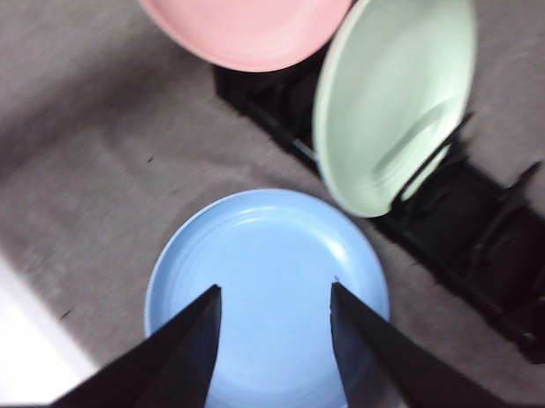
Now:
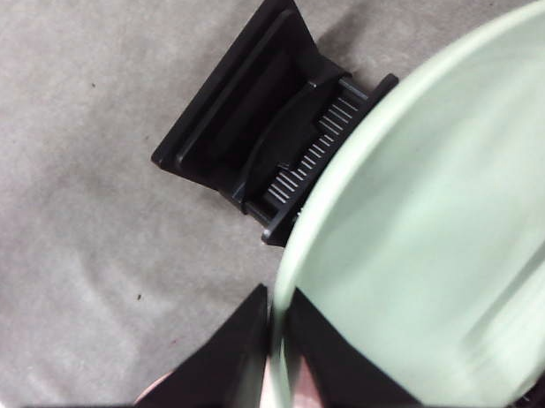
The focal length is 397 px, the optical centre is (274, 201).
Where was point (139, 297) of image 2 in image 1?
[150, 160]
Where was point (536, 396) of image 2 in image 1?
[414, 203]
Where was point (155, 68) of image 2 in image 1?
hidden
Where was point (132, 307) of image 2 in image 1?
[143, 166]
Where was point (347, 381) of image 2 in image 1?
on the gripper
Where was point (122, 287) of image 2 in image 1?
[136, 153]
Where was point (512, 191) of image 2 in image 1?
[406, 74]
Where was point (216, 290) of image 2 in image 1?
[214, 158]
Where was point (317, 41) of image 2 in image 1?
hidden
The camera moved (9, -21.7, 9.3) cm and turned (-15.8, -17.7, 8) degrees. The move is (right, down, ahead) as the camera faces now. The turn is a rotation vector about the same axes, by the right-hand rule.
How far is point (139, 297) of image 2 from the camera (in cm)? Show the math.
Same point in image 1: (150, 160)
Lens distortion: small
With the camera's turn undone = (150, 160) rotated by (15.8, 17.7, -8) degrees = (261, 58)
Parallax in y = 58 − 297 = -239 px
Pixels from centre = 58 − 201 = -143 px
Depth = (focal length × move down − pixels from centre × move ahead) ÷ parallax = (397 × (-21.7) − (-143) × 9.3) ÷ (-239) = (-8614.9 − (-1329.9)) ÷ (-239) = -7285 ÷ (-239) = 30.5 cm
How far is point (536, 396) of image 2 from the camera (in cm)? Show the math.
Same point in image 1: (414, 203)
Lens distortion: small
With the camera's turn undone = (414, 203) rotated by (15.8, 17.7, -8) degrees = (577, 45)
Parallax in y = 45 − 396 = -351 px
Pixels from centre = 45 − 201 = -156 px
Depth = (focal length × move down − pixels from centre × move ahead) ÷ parallax = (397 × (-21.7) − (-156) × 9.3) ÷ (-351) = (-8614.9 − (-1450.8)) ÷ (-351) = -7164.1 ÷ (-351) = 20.4 cm
